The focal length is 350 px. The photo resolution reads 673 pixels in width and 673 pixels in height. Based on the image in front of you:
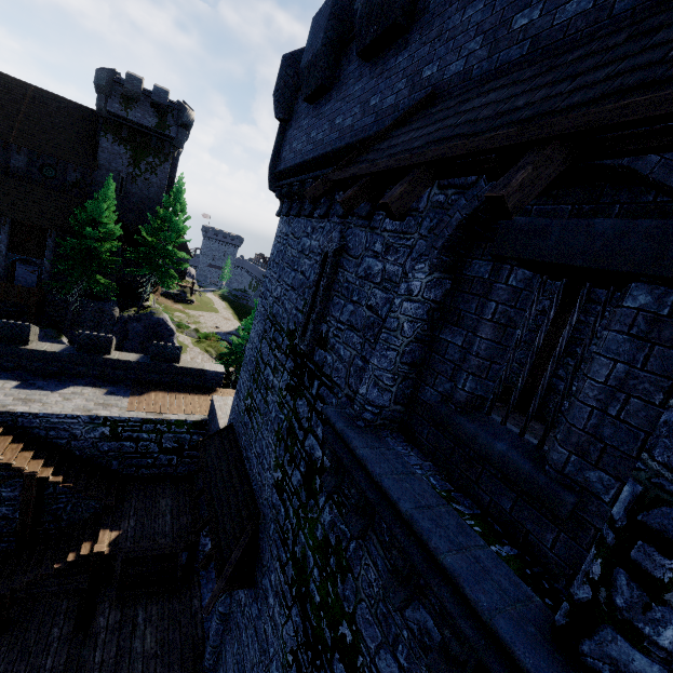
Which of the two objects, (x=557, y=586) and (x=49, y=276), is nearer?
(x=557, y=586)

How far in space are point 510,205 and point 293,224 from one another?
864 cm

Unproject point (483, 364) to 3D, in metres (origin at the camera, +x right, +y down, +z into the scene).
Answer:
(1.80, 0.35, 4.21)

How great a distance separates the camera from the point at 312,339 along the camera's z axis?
7432mm

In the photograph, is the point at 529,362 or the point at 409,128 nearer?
the point at 529,362

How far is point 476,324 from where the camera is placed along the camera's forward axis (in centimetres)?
434

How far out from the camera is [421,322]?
483 centimetres

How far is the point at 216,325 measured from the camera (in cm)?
6507

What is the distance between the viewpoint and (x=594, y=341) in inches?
302

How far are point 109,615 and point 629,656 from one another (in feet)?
44.4

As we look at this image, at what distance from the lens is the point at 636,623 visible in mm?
2175

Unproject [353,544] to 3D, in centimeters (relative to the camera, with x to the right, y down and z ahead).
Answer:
(26, 310, 511)

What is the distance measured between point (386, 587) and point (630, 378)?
3.40 metres

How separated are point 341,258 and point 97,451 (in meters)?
13.3

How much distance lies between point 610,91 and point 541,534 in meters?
3.59

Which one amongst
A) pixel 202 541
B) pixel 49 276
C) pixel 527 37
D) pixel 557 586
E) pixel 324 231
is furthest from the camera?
pixel 49 276

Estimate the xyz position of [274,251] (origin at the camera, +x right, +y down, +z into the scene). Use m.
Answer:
(-1.99, -2.76, 11.25)

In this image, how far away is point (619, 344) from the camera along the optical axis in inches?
117

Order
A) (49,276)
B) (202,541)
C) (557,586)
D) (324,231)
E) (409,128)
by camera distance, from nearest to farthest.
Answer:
1. (557,586)
2. (409,128)
3. (324,231)
4. (202,541)
5. (49,276)

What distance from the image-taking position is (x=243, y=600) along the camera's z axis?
336 inches

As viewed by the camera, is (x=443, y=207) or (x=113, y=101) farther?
(x=113, y=101)

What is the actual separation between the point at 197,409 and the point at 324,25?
14558 millimetres

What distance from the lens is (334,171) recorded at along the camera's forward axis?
510 centimetres
